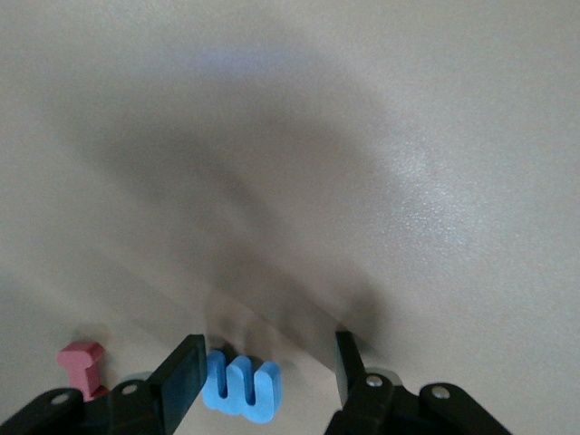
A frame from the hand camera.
Q: In this picture, how far from the camera is the surface at x=310, y=277 in cm? Reply in plain English.
A: About 14.6 centimeters from the camera.
Q: What is the depth value of the surface at x=147, y=37 in cm? Reply in plain English.
A: The camera is 13.2 centimeters from the surface at x=147, y=37.
Q: For the surface at x=72, y=148 and the surface at x=454, y=418, whose distance to the camera is larger? Reply in plain English.
A: The surface at x=72, y=148 is farther.
